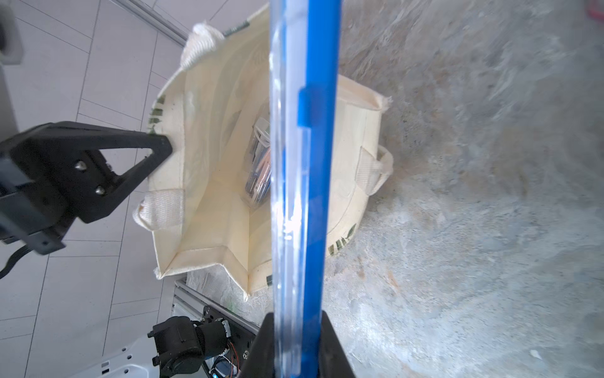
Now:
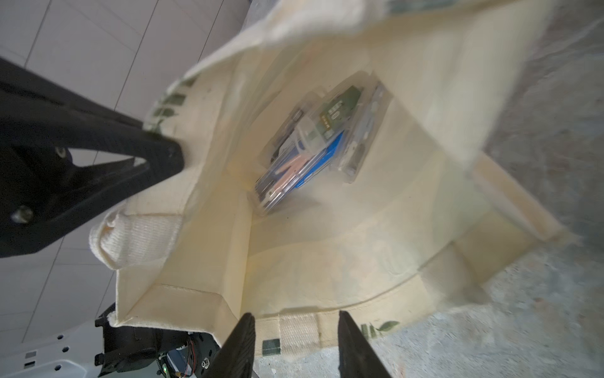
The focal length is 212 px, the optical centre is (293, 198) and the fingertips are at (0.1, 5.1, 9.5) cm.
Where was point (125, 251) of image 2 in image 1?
[154, 217]
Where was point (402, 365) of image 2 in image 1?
[390, 273]
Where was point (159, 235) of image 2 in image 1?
[172, 204]
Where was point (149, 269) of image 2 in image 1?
[173, 234]
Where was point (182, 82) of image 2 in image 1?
[158, 100]
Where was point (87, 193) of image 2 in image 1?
[126, 178]
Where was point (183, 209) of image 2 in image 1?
[182, 185]
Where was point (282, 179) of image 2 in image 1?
[261, 173]
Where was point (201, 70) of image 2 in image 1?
[164, 91]
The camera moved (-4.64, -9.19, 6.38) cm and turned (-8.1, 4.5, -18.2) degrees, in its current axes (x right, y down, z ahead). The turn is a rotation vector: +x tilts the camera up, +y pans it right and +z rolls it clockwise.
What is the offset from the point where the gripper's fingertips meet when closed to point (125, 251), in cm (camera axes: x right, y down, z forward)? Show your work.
Match in image 1: (154, 217)
Lens distortion: small
Corrected for the turn = (154, 217) rotated by (8.1, -4.5, 18.2) degrees = (133, 137)
Parallax in y = 137 - 251 = -114 px
Pixels from centre = 137 - 198 = -61 px
Depth = (focal length × move down - pixels from centre × move ahead) / parallax = (212 × (-9.19) - (-61) × 6.38) / (-114) = (-1948.28 - (-389.18)) / (-114) = -1559.1 / (-114) = 13.7 cm
Right of the camera ≈ -10.9 cm
Down from the camera ≈ 3.2 cm
From the fingertips = (right, down, depth) - fingertips = (-10.9, 3.2, 13.7) - (0.1, 5.1, 9.5) = (-11.0, -1.9, 4.2) cm
Between the fingers? no
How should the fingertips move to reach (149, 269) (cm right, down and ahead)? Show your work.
Match in image 1: (173, 234)
Lens distortion: small
Corrected for the turn = (173, 234) rotated by (8.1, -4.5, 18.2) degrees = (150, 161)
Parallax in y = 161 - 269 = -108 px
Pixels from centre = 161 - 198 = -37 px
Depth = (focal length × move down - pixels from centre × move ahead) / parallax = (212 × (-9.19) - (-37) × 6.38) / (-108) = (-1948.28 - (-236.06)) / (-108) = -1712.22 / (-108) = 15.9 cm
Right of the camera ≈ -10.8 cm
Down from the camera ≈ 4.9 cm
From the fingertips = (right, down, depth) - fingertips = (-10.8, 4.9, 15.9) - (0.1, 5.1, 9.5) = (-10.9, -0.2, 6.4) cm
Between the fingers? no
